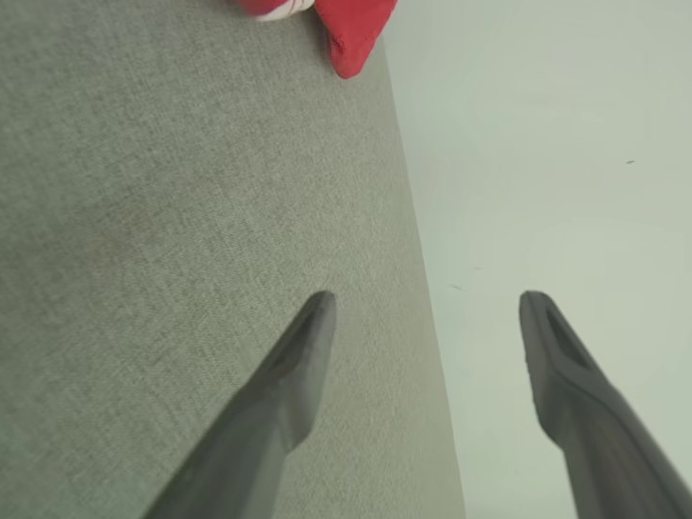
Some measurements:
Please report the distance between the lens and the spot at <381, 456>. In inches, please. ~11.7in
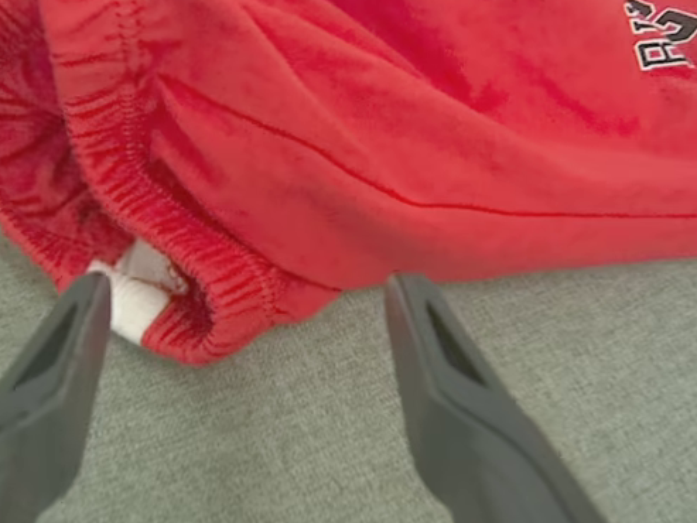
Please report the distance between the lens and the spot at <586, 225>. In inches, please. ~7.2in
